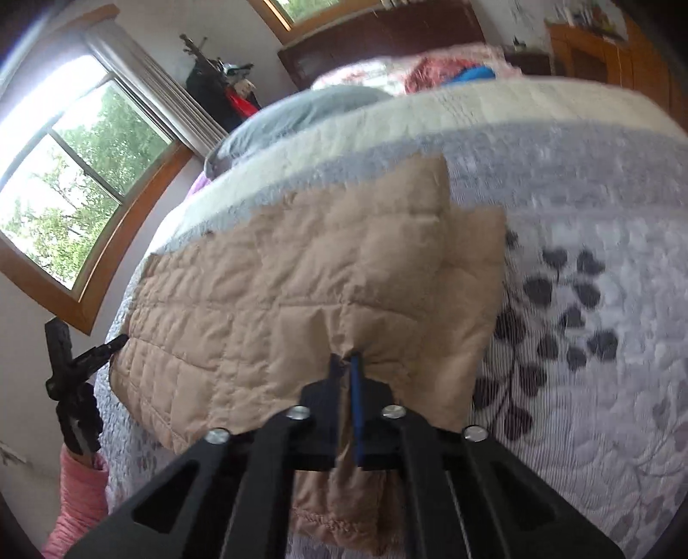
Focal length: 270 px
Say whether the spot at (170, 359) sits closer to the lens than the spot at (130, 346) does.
Yes
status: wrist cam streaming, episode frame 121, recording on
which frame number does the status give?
The status gives frame 121.
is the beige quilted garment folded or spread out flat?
Folded over
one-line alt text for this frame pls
A gripper's view of a beige quilted garment on a bed with a leaf-patterned cover, with a second gripper at the left.
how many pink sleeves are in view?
There is one pink sleeve, at the lower left.
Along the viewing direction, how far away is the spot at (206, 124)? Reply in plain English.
1530 millimetres.
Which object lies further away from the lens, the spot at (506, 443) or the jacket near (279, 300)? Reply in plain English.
The jacket near (279, 300) is further away.
